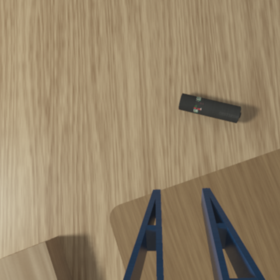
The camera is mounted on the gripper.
The distance from the camera to the battery at 210,108 is 25.2 centimeters.
Along the camera's viewing axis, the spot at 43,174 is 28.2 centimeters out.
From the look of it, the spot at 226,192 is 25.5 centimeters from the camera.
